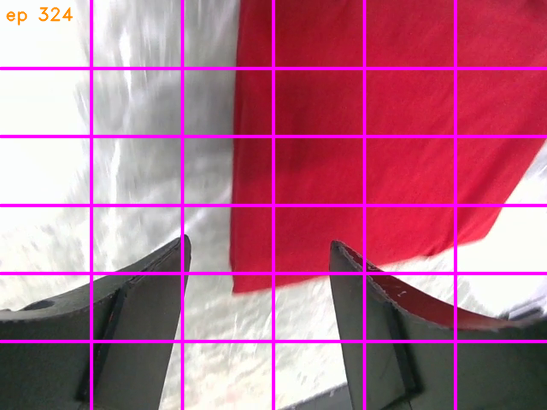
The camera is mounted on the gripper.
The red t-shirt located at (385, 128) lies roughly 11.3 centimeters from the fingertips.
